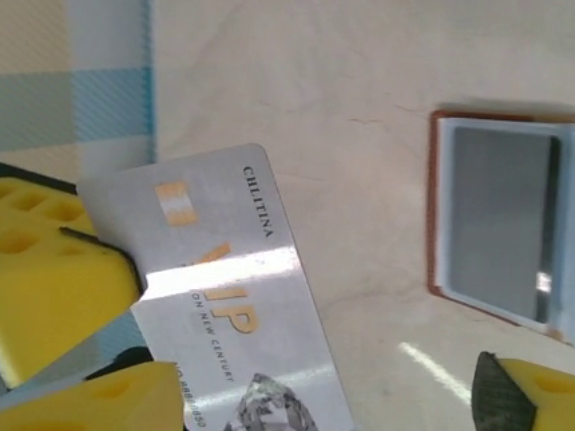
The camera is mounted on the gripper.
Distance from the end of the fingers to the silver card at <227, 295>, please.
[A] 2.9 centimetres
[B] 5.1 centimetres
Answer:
B
